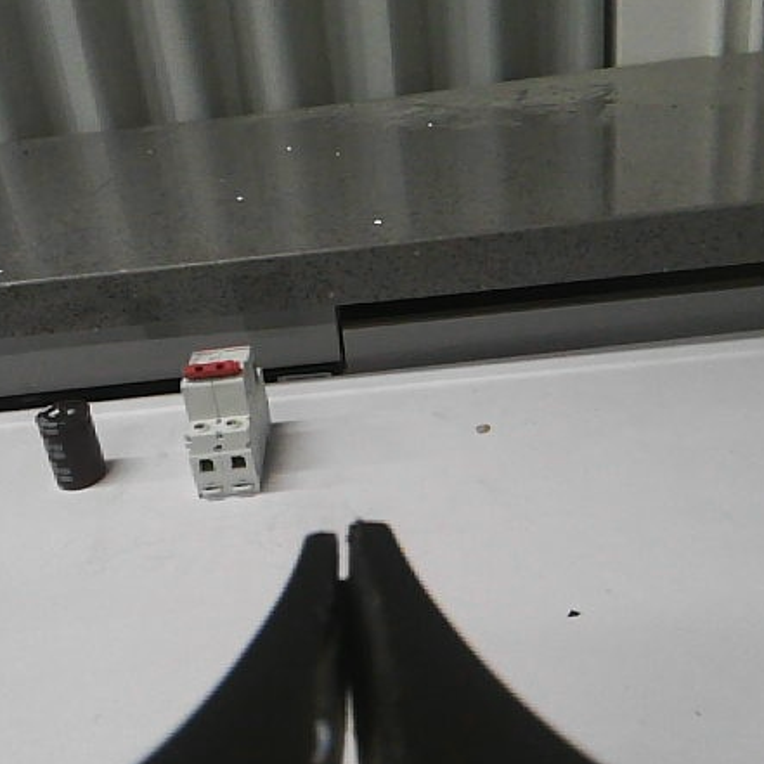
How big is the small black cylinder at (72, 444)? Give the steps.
Physical span ≈ 5.2 cm
Opposite edges: (58, 402), (86, 486)
Span in pixels = √((86 - 58)² + (486 - 402)²) = 89 px
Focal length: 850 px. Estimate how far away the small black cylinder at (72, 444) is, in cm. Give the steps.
Depth = focal length × physical span / span in pixels = 850 × 5.2 / 89 = 49.7 cm
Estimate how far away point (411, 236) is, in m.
0.558
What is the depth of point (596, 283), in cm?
58.3
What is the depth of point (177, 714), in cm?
34.6
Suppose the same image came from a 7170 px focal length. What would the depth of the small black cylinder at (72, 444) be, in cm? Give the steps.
Depth = focal length × physical span / span in pixels = 7170 × 5.2 / 89 = 418.9 cm
